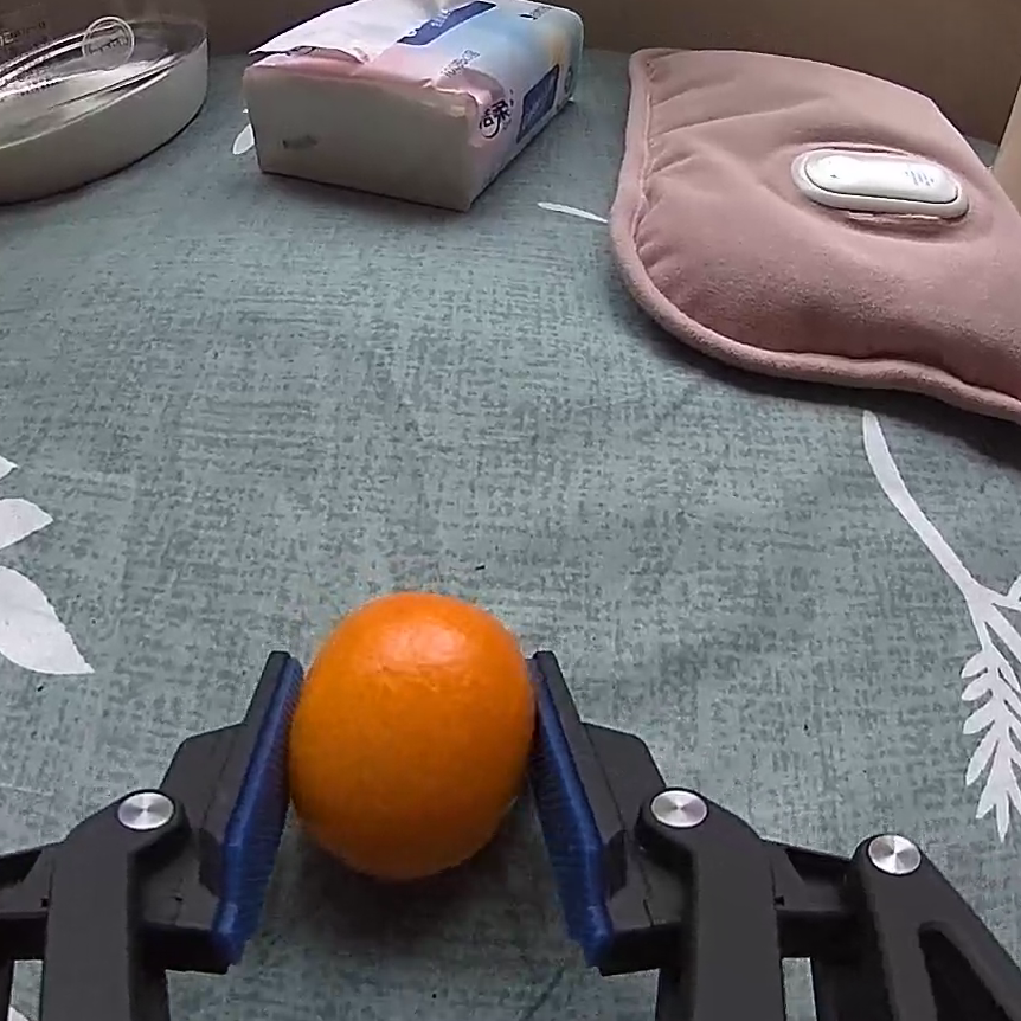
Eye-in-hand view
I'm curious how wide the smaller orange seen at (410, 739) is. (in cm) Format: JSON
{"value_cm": 3.4}

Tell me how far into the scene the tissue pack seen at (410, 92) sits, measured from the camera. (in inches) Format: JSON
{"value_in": 8.2}

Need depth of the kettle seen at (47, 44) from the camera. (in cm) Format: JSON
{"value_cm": 25.2}

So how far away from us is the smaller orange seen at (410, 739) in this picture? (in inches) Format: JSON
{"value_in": 3.7}

